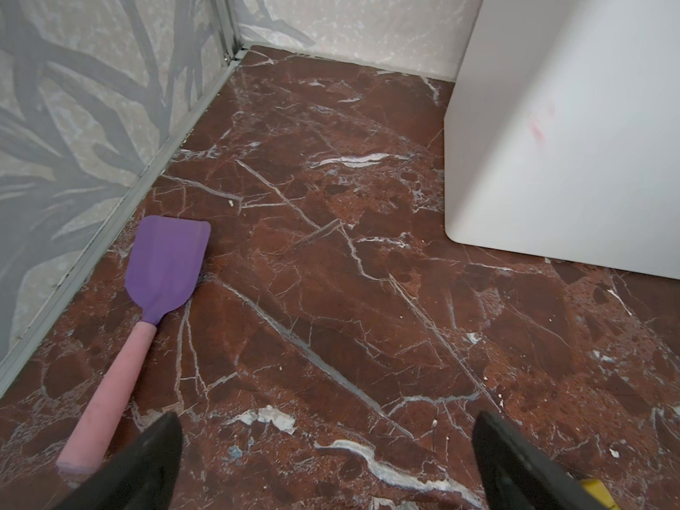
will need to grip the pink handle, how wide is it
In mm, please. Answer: 24 mm
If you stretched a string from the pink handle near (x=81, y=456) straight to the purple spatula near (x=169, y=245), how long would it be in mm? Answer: 163 mm
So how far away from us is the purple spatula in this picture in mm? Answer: 286 mm
